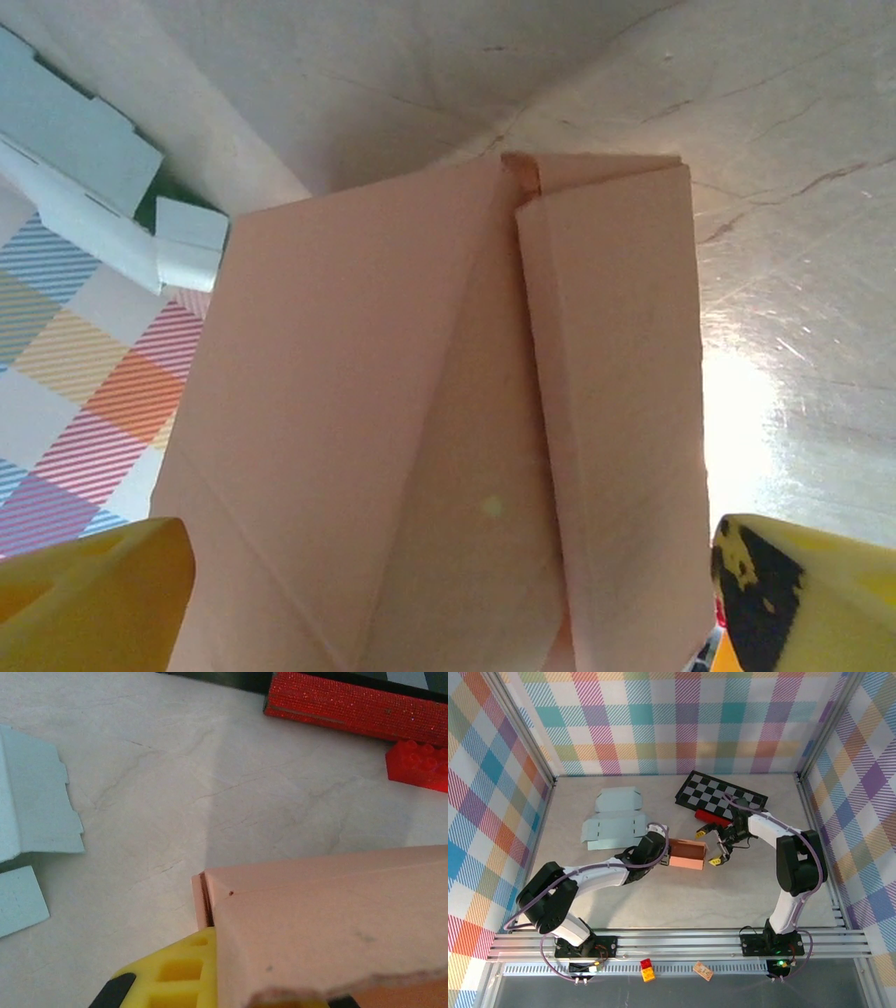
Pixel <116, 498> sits 66.9 cm from the camera.
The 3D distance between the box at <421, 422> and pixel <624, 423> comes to 3.6 cm.
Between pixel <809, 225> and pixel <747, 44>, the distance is 4.0 cm.
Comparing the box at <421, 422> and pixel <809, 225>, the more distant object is pixel <809, 225>.
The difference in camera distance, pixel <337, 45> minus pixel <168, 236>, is -17.5 cm.
